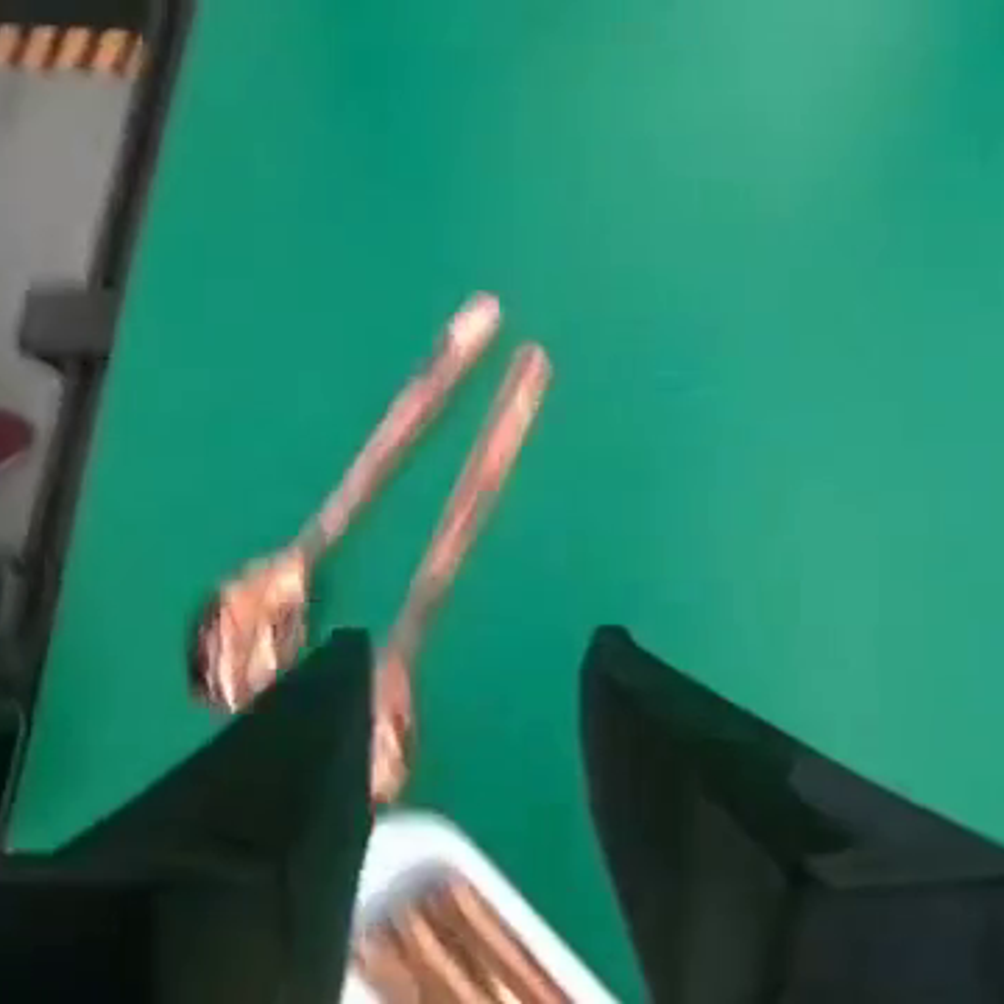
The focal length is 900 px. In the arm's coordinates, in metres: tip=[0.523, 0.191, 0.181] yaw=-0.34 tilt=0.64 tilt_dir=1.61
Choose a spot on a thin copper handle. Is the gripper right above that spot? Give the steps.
Thin copper handle: pixel (472, 330)
Where the gripper would land: (579, 692)
Gap right in the picture ≈ -0.029 m
Gap up in the picture ≈ 0.119 m
Picture right, in the arm's axes = (cos(yaw), sin(yaw)) = (cos(-0.34), sin(-0.34)) = (0.943, -0.333)
Picture up, in the arm's axes = (-sin(yaw), cos(yaw)) = (0.333, 0.943)
Move = gap right × picture right + gap up × picture up = -0.029 × (0.943, -0.333) + 0.119 × (0.333, 0.943) = (0.012, 0.122) m
New position = tip + move = (0.523, 0.191) + (0.012, 0.122) = (0.535, 0.313) m
Length of the move = √(0.012² + 0.122²) = 0.123 m
Lined up (within 0.02 m)? 0.123 ≥ 0.02, so no
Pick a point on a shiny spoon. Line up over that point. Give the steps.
Shiny spoon: pixel (249, 637)
Where the gripper would land: (579, 692)
Gap right in the picture ≈ -0.105 m
Gap up in the picture ≈ 0.018 m
Picture right, in the arm's axes = (cos(yaw), sin(yaw)) = (cos(-0.34), sin(-0.34)) = (0.943, -0.333)
Picture up, in the arm's axes = (-sin(yaw), cos(yaw)) = (0.333, 0.943)
Move = gap right × picture right + gap up × picture up = -0.105 × (0.943, -0.333) + 0.018 × (0.333, 0.943) = (-0.093, 0.052) m
New position = tip + move = (0.523, 0.191) + (-0.093, 0.052) = (0.430, 0.243) m
Length of the move = √((-0.093)² + 0.052²) = 0.107 m
Lined up to begin with (within 0.02 m)? 0.107 ≥ 0.02, so no
